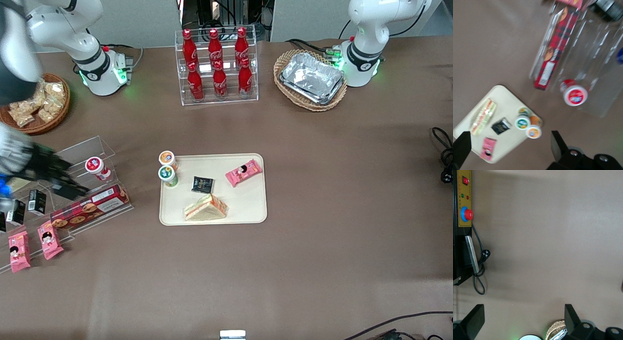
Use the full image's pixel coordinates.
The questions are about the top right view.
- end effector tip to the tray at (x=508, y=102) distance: 428 millimeters
